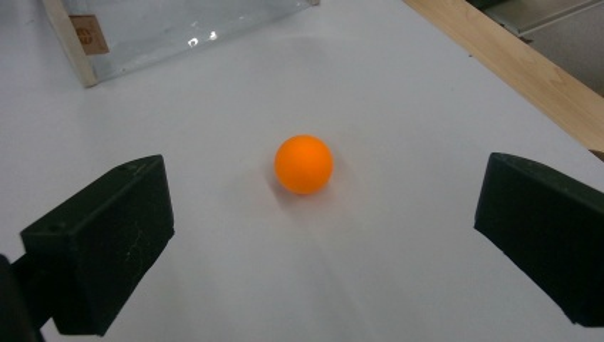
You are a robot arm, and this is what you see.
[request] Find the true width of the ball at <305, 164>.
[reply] The span of the ball at <305, 164> from edge to edge is 38 millimeters.
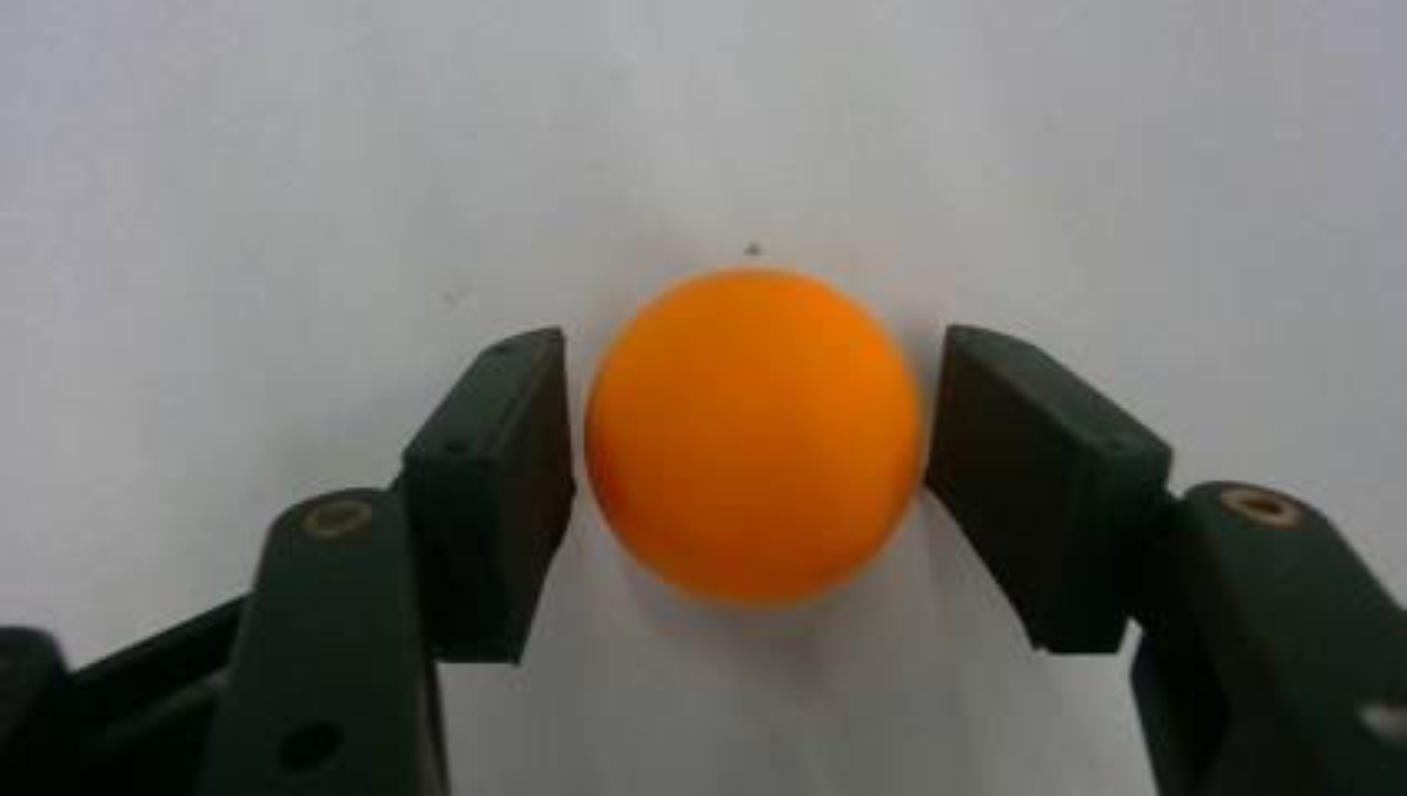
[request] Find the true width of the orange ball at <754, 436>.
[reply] The span of the orange ball at <754, 436> from edge to edge is 38 millimeters.
